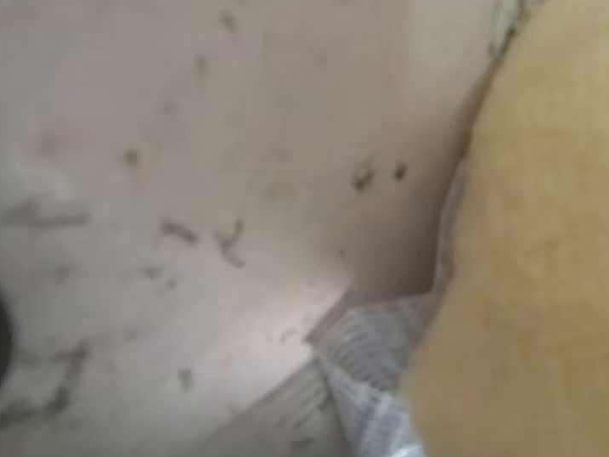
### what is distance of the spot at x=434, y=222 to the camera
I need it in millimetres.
74

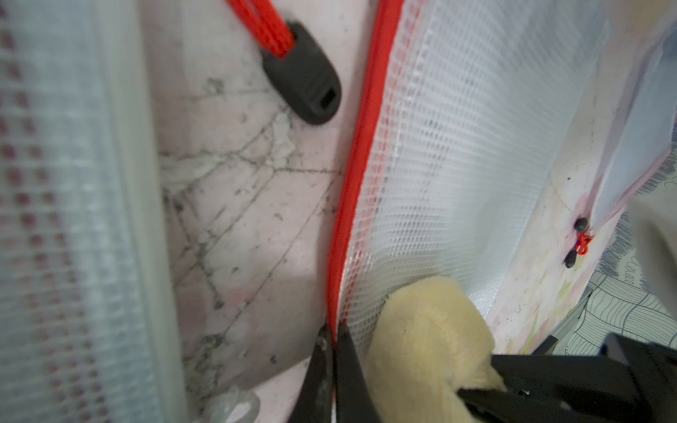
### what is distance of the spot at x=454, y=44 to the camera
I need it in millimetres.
76

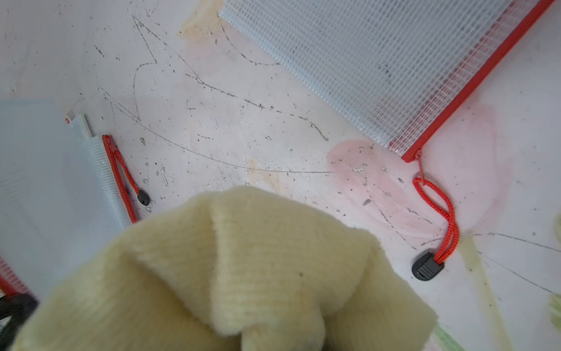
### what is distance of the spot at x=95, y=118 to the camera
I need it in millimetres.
348

